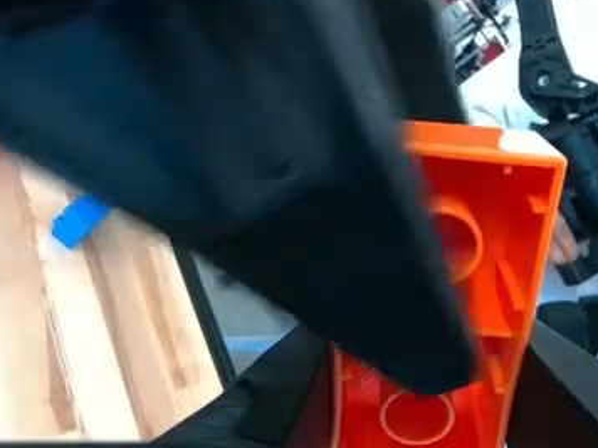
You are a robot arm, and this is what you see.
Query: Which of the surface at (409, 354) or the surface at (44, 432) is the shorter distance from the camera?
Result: surface at (409, 354)
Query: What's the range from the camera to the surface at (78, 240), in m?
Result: 0.47
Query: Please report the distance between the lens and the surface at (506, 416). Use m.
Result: 0.08
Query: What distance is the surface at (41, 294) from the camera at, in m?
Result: 0.43
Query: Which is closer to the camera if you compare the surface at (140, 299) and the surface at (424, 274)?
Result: surface at (424, 274)
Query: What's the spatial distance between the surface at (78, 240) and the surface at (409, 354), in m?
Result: 0.44
